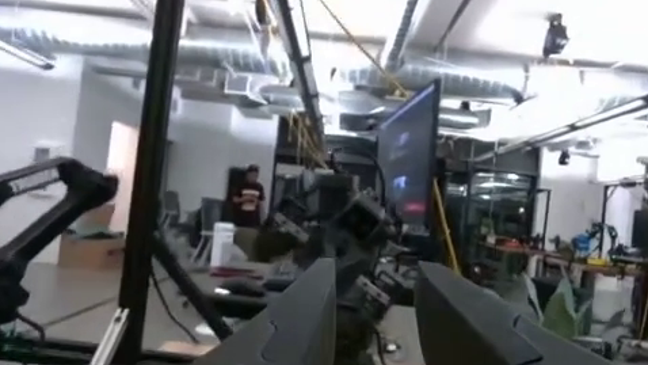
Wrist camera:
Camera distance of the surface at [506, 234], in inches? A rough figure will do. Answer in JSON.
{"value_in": 194}
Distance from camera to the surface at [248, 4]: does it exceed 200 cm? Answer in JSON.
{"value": true}
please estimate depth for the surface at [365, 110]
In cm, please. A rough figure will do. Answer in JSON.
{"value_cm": 497}
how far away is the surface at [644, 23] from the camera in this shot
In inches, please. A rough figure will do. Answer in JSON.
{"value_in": 137}
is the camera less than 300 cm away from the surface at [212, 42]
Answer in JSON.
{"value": false}
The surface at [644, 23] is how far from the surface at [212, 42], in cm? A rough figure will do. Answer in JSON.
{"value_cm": 393}
